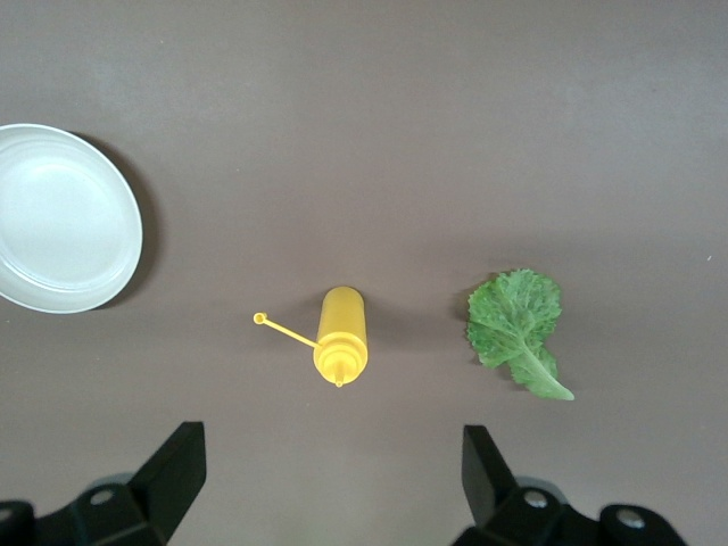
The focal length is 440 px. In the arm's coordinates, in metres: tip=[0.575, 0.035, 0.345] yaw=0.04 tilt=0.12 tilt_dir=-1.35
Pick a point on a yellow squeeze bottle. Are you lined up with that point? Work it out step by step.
Yellow squeeze bottle: pixel (341, 337)
Where the gripper would land: (347, 257)
Error right in the image ≈ -0.005 m
Error up in the image ≈ -0.044 m
Image right, in the arm's axes = (cos(yaw), sin(yaw)) = (cos(0.04), sin(0.04)) = (0.999, 0.040)
Image up, in the arm's axes = (-sin(yaw), cos(yaw)) = (-0.040, 0.999)
Move = error right · image right + error up · image up = -0.005 · (0.999, 0.040) + (-0.044) · (-0.040, 0.999) = (-0.003, -0.044) m
Goal = tip + move = (0.575, 0.035) + (-0.003, -0.044) = (0.572, -0.009) m
Length of the move = √((-0.003)² + (-0.044)²) = 0.044 m
Lined up (within 0.02 m)? 0.044 ≥ 0.02, so no
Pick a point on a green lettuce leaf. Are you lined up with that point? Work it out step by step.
Green lettuce leaf: pixel (519, 323)
Where the gripper would land: (347, 257)
Error right in the image ≈ 0.193 m
Error up in the image ≈ -0.077 m
Image right, in the arm's axes = (cos(yaw), sin(yaw)) = (cos(0.04), sin(0.04)) = (0.999, 0.040)
Image up, in the arm's axes = (-sin(yaw), cos(yaw)) = (-0.040, 0.999)
Move = error right · image right + error up · image up = 0.193 · (0.999, 0.040) + (-0.077) · (-0.040, 0.999) = (0.196, -0.069) m
Goal = tip + move = (0.575, 0.035) + (0.196, -0.069) = (0.771, -0.034) m
Length of the move = √(0.196² + (-0.069)²) = 0.208 m
Lined up (within 0.02 m)? 0.208 ≥ 0.02, so no
